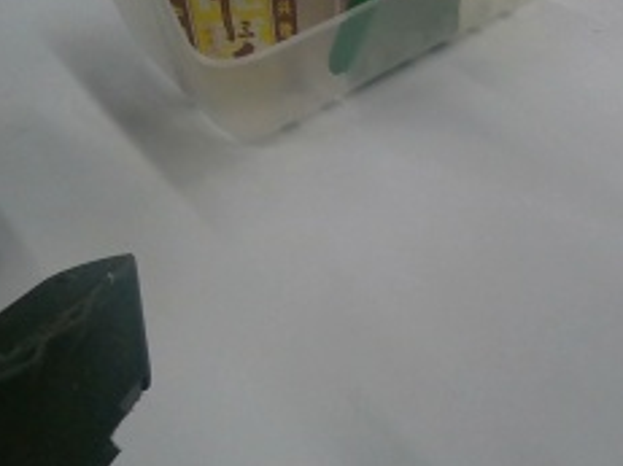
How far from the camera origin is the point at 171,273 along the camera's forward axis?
0.796 feet

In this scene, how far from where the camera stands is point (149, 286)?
0.786 feet

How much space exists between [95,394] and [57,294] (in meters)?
0.013

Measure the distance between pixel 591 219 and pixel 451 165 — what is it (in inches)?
2.55

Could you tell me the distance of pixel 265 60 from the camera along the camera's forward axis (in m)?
0.244

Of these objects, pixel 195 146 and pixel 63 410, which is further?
pixel 195 146

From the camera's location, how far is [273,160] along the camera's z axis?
0.276 m

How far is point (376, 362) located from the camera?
20.4 centimetres

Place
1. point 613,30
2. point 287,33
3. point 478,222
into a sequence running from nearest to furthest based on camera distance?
point 478,222, point 287,33, point 613,30

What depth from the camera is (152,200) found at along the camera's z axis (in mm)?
270

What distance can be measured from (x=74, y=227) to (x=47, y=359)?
0.213 metres

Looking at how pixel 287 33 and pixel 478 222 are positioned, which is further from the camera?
pixel 287 33

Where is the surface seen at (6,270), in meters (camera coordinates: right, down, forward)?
(-0.123, 0.016, 0.255)

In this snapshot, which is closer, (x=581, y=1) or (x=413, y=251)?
(x=413, y=251)

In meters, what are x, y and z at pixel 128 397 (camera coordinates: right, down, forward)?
(-0.024, 0.022, 0.080)

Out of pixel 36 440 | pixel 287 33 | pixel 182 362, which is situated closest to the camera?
pixel 36 440

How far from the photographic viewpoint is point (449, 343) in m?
0.204

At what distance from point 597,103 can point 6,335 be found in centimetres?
27.9

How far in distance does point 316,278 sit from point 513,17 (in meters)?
0.207

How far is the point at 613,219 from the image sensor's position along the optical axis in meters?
0.228

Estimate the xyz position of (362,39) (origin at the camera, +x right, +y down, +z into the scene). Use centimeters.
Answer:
(2.4, -8.9, 27.0)

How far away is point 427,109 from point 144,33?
0.144 metres

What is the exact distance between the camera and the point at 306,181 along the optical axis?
264 millimetres
